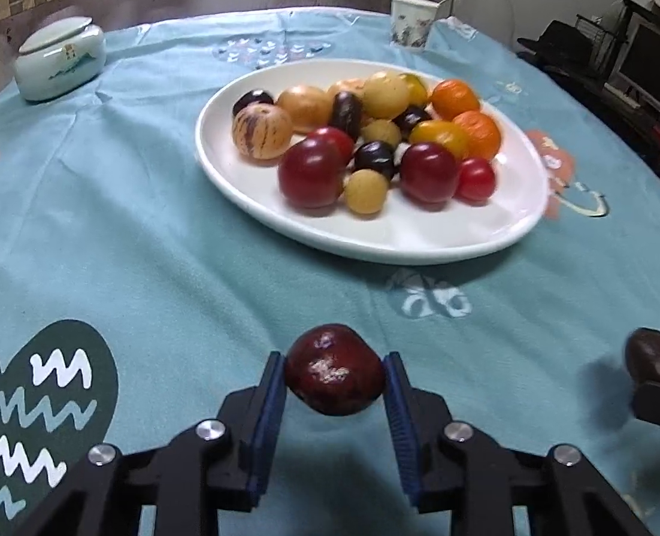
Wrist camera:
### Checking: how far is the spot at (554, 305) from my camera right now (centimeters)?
Its depth is about 19.8 cm.

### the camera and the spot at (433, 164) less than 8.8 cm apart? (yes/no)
No

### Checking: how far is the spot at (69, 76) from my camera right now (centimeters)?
Somewhere near 32.3 cm.

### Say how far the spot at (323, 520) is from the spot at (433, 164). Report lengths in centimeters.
I'd say 19.4 cm.

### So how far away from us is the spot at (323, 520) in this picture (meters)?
Close to 0.118 m.

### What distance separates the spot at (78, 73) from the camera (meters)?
That's 0.331 m.

